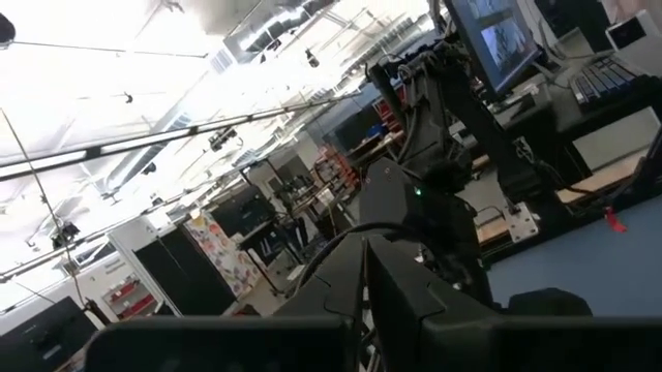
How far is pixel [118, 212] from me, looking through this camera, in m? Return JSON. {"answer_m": 4.48}
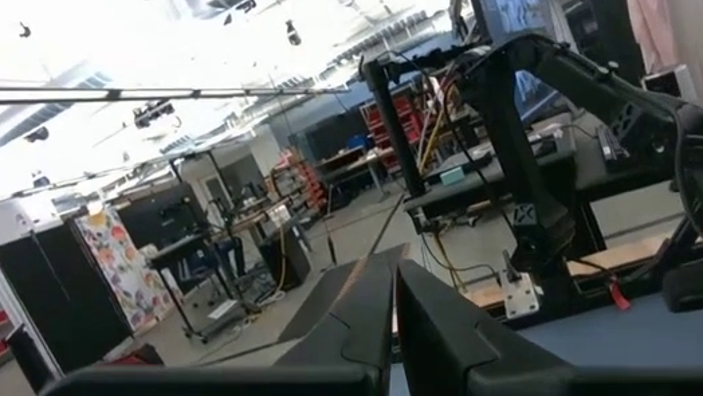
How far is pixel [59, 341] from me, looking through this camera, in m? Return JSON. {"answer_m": 3.50}
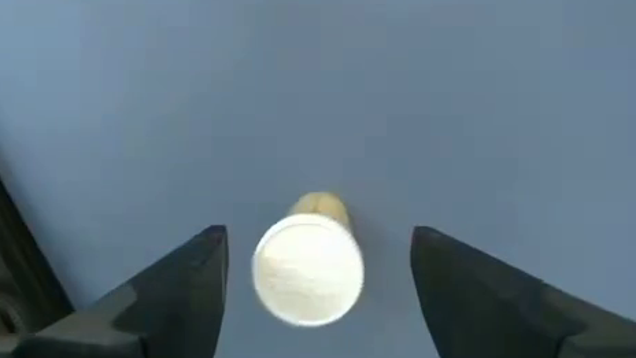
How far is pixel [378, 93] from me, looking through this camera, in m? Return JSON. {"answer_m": 0.16}
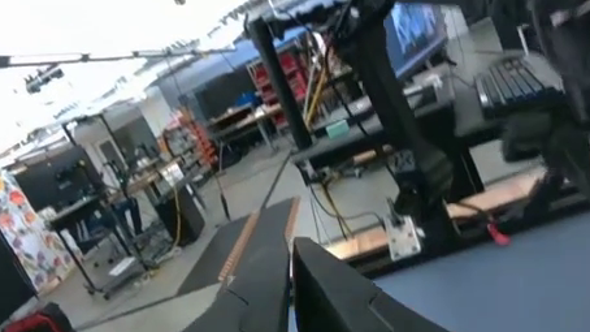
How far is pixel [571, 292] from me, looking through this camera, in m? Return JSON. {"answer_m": 0.51}
